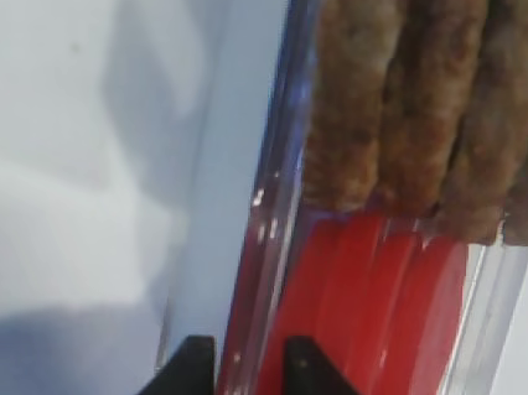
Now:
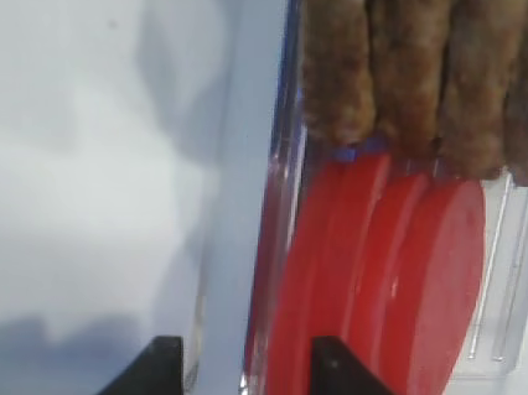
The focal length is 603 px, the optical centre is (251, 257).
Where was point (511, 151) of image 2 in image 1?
[508, 218]
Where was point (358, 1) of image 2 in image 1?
[381, 72]
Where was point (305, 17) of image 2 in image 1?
[317, 83]
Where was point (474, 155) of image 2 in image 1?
[474, 224]
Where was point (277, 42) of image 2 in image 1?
[261, 77]
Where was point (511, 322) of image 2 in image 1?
[480, 372]
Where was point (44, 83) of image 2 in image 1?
out of view
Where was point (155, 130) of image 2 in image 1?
[120, 168]
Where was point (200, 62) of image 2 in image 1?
[175, 94]
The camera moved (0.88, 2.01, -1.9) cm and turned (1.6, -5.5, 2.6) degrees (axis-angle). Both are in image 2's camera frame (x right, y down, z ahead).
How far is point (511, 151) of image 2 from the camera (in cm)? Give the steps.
Same point in image 1: (508, 218)
Lens distortion: small
Corrected for the turn = (508, 218) rotated by (-1.6, 5.5, -2.6) degrees = (577, 220)
Shift in y = 220 - 151 = 69 px
Pixels from centre = 220 - 257 = -37 px
Depth = (focal length * move down - pixels from centre * move ahead) / shift = (603 * 2.01 - (-37) * (-1.9)) / 69 = (1212.03 - 70.3) / 69 = 1141.73 / 69 = 16.5 cm
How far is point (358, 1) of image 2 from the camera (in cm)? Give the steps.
Same point in image 1: (381, 72)
Lens distortion: small
Corrected for the turn = (381, 72) rotated by (-1.6, 5.5, -2.6) degrees = (433, 79)
Shift in y = 79 - 1 = 78 px
Pixels from centre = 79 - 257 = -178 px
Depth = (focal length * move down - pixels from centre * move ahead) / shift = (603 * 2.01 - (-178) * (-1.9)) / 78 = (1212.03 - 338.2) / 78 = 873.83 / 78 = 11.2 cm
